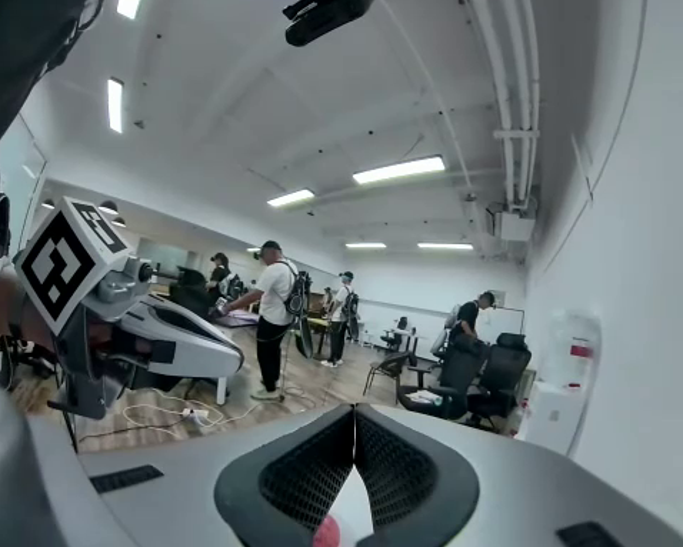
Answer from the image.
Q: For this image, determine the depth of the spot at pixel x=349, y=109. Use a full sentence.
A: The estimated depth of the spot at pixel x=349, y=109 from the camera is 252 centimeters.
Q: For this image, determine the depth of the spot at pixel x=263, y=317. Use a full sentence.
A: The estimated depth of the spot at pixel x=263, y=317 from the camera is 209 centimeters.
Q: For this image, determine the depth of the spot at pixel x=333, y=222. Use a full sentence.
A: The estimated depth of the spot at pixel x=333, y=222 from the camera is 560 centimeters.
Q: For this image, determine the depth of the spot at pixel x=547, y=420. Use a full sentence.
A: The estimated depth of the spot at pixel x=547, y=420 from the camera is 71 centimeters.
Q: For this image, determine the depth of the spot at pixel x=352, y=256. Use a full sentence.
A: The estimated depth of the spot at pixel x=352, y=256 from the camera is 608 centimeters.
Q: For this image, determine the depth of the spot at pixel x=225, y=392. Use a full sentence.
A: The estimated depth of the spot at pixel x=225, y=392 from the camera is 166 centimeters.
